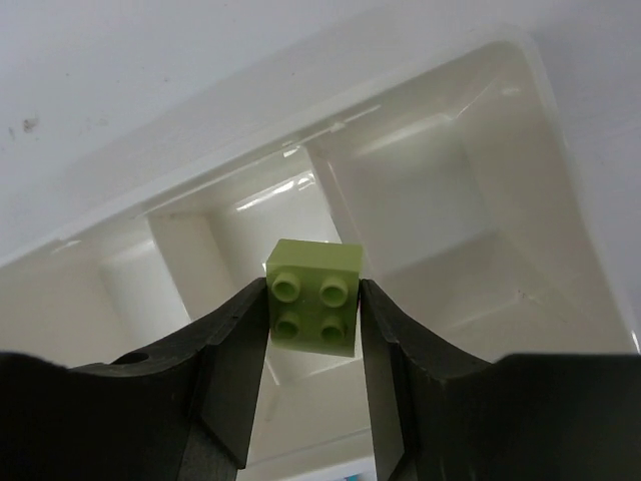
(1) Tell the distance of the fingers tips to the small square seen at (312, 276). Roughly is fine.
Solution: roughly 0.02m
